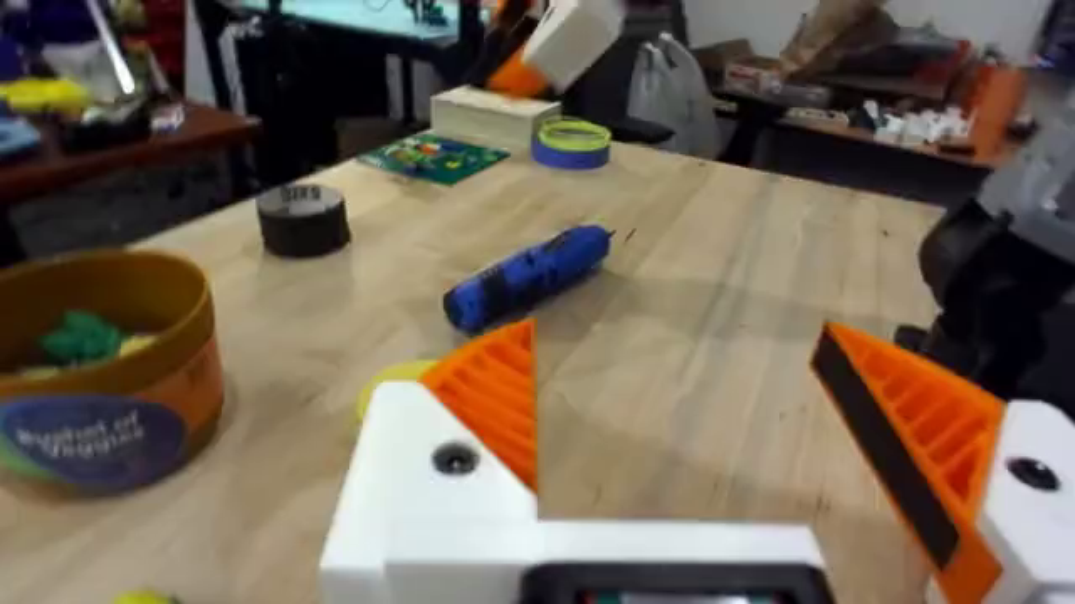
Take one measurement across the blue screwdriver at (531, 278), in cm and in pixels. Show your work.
Real span ≈ 4.8 cm
Opposite edges: (519, 252), (542, 299)
Apparent span = √((542 − 519)² + (299 − 252)²) = 52 px
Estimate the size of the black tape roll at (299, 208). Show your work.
Real span ≈ 8.2 cm
Opposite edges: (260, 228), (344, 213)
Apparent span = √((344 − 260)² + (228 − 213)²) = 85 px
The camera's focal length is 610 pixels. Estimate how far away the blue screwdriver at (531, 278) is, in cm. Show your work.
Depth = focal length × real span / apparent span = 610 × 4.8 / 52 = 56.3 cm
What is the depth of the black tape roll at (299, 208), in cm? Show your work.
Depth = focal length × real span / apparent span = 610 × 8.2 / 85 = 58.8 cm
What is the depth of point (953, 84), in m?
1.649
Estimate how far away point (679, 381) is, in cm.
48.5
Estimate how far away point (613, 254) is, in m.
0.667
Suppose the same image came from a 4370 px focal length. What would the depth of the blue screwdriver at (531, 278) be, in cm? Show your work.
Depth = focal length × real span / apparent span = 4370 × 4.8 / 52 = 403.4 cm
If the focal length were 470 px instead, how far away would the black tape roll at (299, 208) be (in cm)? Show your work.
Depth = focal length × real span / apparent span = 470 × 8.2 / 85 = 45.3 cm
